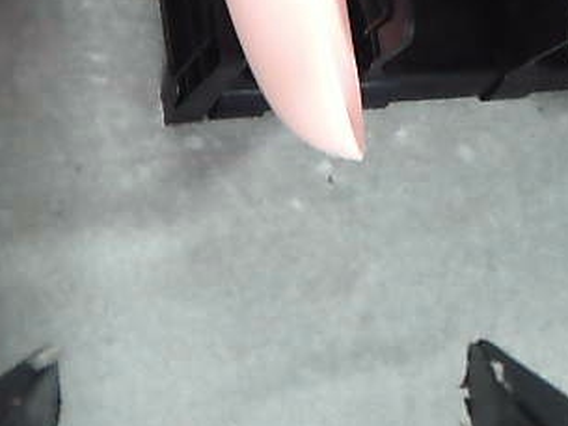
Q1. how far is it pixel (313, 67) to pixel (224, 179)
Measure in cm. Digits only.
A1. 12.9

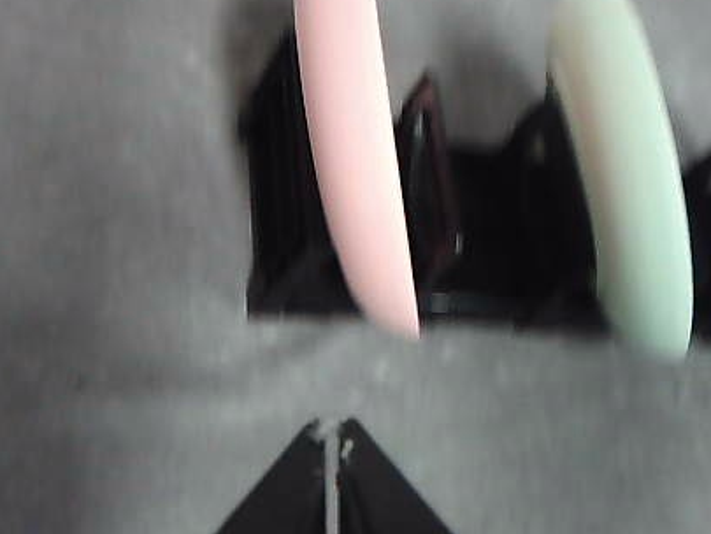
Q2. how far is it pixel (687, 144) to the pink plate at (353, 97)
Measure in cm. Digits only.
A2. 40.9

